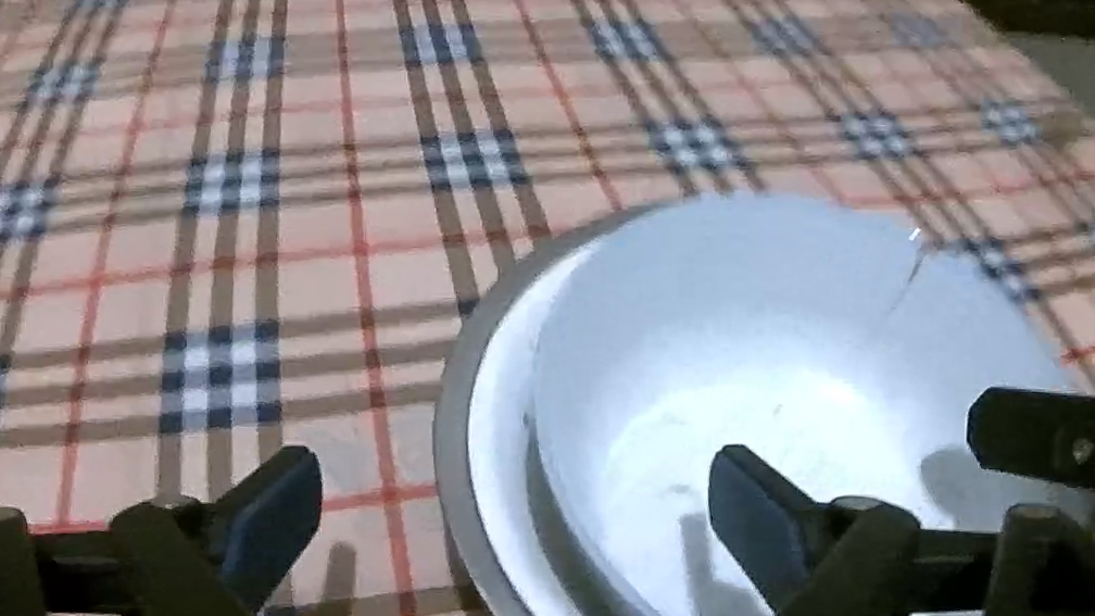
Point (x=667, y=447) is 1.8 in above the table.
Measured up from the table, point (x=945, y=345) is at 2.7 in.
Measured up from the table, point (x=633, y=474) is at 1.8 in.
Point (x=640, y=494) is 1.8 in above the table.
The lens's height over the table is 8.0 in.
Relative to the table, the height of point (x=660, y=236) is 3.1 in.
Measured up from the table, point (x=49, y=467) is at 0.0 in.
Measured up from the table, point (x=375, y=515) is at 0.0 in.
